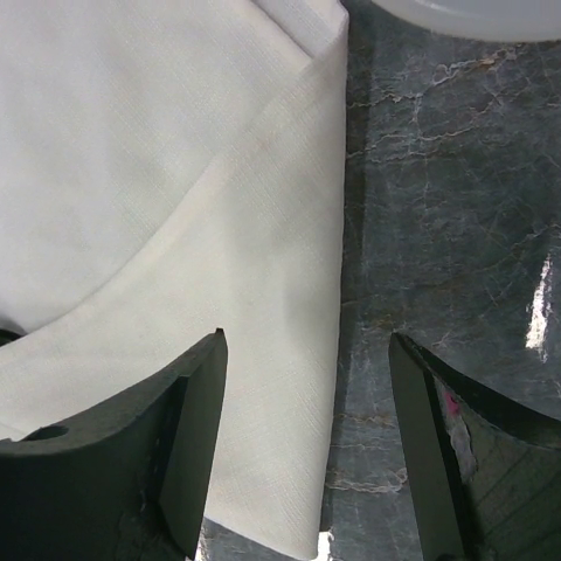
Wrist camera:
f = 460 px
the cloth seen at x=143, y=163 left or right of hand ... Left.
the cloth z distance from camera ... 8.0 inches.
